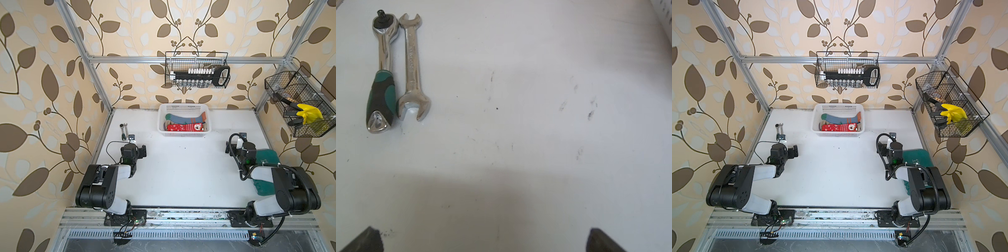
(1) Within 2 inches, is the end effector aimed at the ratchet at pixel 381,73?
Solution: no
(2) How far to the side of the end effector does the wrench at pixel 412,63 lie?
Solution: The horizontal offset in the image from the tool tip to the wrench at pixel 412,63 is 2.9 inches to the left.
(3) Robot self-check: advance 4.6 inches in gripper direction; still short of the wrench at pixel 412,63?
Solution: yes
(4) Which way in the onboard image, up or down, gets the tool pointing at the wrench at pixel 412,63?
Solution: To face the wrench at pixel 412,63 head-on, the arm should shift in its camera frame up.
